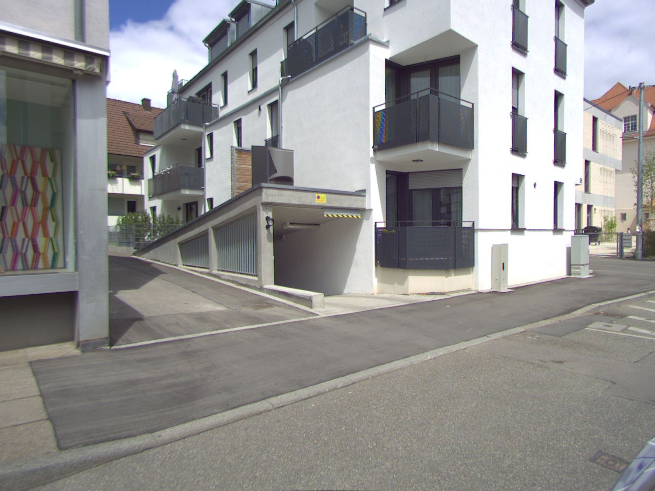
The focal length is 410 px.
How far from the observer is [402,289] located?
33.6 ft

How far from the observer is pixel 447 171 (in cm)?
1112

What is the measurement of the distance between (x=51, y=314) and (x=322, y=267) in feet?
27.4

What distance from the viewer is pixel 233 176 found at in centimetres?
1252

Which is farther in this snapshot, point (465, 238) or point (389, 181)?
point (389, 181)

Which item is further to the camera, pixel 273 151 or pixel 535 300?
pixel 273 151

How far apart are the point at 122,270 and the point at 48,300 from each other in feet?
26.8

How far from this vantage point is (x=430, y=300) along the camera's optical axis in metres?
8.79

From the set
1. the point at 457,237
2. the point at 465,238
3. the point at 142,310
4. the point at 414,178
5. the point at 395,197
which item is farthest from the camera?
the point at 395,197

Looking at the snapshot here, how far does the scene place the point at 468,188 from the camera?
1068cm

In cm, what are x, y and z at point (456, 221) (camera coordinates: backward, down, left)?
(-1124, -63, -360)

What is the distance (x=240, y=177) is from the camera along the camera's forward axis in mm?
12700

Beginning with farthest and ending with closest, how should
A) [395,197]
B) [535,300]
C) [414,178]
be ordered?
1. [395,197]
2. [414,178]
3. [535,300]

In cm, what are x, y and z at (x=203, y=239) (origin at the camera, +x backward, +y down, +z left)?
(-1230, -19, 372)

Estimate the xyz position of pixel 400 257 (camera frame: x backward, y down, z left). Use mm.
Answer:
(-10111, 283, -1820)

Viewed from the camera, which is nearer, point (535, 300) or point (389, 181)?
point (535, 300)

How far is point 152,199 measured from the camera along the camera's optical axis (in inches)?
967

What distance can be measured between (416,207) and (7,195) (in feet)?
30.7

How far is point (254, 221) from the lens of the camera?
9.75 m

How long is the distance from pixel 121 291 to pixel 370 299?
532cm

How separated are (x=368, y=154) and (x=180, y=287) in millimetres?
5695

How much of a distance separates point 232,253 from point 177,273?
2060 millimetres

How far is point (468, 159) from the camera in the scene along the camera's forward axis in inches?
420
